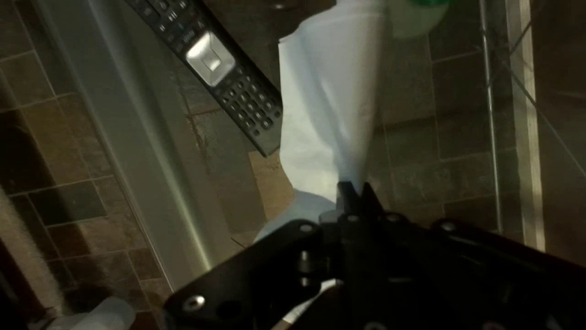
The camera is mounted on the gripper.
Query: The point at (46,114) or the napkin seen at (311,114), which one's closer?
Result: the napkin seen at (311,114)
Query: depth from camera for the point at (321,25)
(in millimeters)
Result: 153 mm
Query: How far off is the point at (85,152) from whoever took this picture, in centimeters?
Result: 121 cm
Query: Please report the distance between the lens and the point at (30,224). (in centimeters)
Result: 135 cm
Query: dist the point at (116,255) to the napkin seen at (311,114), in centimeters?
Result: 146 cm
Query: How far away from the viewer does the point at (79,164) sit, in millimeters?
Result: 1232 mm
